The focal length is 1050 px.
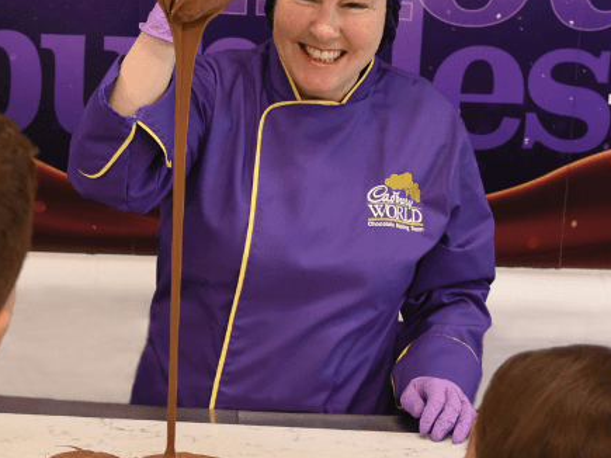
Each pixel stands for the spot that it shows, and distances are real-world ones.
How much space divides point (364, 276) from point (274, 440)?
43cm

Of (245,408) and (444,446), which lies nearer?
(444,446)

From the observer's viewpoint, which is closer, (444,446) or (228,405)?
(444,446)

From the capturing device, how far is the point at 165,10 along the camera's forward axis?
1.48m

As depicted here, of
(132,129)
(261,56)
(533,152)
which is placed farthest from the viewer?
(533,152)

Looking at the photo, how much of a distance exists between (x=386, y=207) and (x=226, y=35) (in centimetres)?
123

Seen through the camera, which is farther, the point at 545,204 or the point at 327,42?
the point at 545,204

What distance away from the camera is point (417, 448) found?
1.58 m

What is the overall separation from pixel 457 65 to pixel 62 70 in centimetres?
114

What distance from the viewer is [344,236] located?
192cm

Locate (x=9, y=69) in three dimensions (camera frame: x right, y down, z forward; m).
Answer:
(-0.85, -0.46, 3.03)

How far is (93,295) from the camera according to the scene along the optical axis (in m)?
3.18

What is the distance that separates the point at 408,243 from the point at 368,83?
13.4 inches

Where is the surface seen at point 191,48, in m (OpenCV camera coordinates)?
(-0.16, -0.26, 1.49)

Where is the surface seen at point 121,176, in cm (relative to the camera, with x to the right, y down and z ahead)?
(-31, -9, 178)

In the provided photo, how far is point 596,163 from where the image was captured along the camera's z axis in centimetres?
315

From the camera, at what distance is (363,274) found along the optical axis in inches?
74.8

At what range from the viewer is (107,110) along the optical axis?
5.65 feet

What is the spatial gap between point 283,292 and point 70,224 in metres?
1.47

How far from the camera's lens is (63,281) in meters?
3.18

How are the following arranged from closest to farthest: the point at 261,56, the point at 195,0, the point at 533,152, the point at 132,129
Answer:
1. the point at 195,0
2. the point at 132,129
3. the point at 261,56
4. the point at 533,152

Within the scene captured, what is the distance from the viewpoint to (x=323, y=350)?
1901 millimetres

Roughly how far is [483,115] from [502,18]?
284 mm
